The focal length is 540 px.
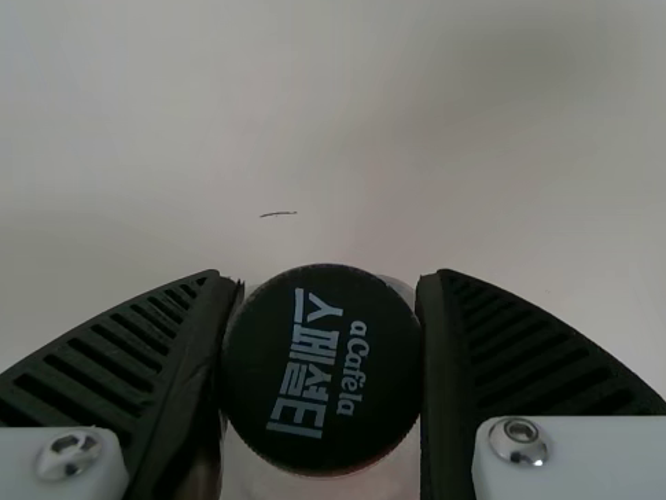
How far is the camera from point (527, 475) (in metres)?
0.063

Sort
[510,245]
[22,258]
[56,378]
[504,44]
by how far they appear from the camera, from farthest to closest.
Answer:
[504,44] → [510,245] → [22,258] → [56,378]

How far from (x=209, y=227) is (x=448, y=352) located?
26.6 centimetres

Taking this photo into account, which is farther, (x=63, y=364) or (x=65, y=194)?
(x=65, y=194)

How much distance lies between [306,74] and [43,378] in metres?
0.330

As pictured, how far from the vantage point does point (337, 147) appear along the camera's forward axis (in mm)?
367

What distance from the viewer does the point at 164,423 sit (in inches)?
3.18

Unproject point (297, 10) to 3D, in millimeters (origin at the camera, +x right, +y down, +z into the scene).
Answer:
(-26, -179, 397)

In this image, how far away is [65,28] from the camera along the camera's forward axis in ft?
1.213

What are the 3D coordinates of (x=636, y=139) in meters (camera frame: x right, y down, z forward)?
(0.237, -0.086, 0.400)

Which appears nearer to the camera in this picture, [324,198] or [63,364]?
[63,364]

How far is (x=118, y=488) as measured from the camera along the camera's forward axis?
68 mm

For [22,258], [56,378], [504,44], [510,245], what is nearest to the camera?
[56,378]

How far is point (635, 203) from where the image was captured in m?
0.382

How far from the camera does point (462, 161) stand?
37.5 cm

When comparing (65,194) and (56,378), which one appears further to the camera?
(65,194)

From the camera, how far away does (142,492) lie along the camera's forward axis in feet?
0.229

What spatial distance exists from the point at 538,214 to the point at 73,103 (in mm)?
322

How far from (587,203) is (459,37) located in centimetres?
16.1

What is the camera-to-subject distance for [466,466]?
0.070m

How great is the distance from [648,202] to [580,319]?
0.113m

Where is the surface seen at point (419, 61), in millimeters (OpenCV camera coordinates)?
(65, -142, 397)

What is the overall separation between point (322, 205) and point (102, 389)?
272mm
